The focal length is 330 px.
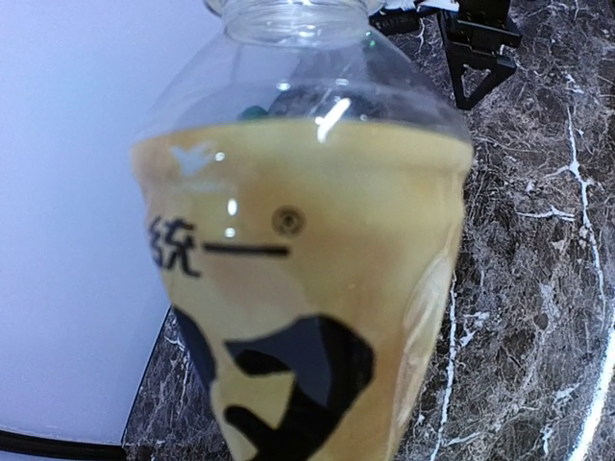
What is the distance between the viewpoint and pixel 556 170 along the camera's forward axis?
0.305 meters

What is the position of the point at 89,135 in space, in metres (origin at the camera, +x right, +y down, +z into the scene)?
(-0.351, -0.160, 0.460)

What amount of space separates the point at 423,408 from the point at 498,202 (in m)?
0.246

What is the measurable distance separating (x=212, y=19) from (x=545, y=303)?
0.753 meters

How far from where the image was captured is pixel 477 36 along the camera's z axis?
0.214 metres

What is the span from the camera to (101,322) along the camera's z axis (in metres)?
0.516

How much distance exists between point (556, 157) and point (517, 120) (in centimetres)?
7.9

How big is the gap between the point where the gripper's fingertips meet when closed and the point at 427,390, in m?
0.269

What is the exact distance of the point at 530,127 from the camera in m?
0.343

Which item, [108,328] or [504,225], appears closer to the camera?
[504,225]

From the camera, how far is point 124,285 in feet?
1.790

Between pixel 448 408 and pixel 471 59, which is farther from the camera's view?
pixel 471 59

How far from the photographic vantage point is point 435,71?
47.4 cm

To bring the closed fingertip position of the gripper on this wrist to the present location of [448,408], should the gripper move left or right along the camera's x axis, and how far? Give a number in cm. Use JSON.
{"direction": "right", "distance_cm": 3.7}

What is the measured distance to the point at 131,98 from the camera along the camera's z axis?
501 mm

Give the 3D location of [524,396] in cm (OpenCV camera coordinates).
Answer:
(21.8, 16.0, 24.0)

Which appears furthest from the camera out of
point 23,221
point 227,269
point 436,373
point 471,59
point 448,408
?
point 23,221

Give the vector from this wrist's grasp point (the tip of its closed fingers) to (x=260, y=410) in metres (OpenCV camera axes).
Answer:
(-0.009, -0.026, -0.046)

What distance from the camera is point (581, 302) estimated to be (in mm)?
241

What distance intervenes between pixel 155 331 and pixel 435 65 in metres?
0.723

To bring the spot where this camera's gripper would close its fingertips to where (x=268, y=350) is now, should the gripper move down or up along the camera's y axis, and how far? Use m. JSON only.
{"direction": "up", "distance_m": 0.037}

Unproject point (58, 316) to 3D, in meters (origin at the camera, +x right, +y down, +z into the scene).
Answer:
(-0.418, 0.147, 0.452)

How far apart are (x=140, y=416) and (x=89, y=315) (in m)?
0.219

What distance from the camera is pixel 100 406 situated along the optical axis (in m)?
0.516

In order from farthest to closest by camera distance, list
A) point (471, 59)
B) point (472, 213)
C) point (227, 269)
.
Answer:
point (472, 213)
point (471, 59)
point (227, 269)

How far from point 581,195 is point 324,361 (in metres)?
0.396
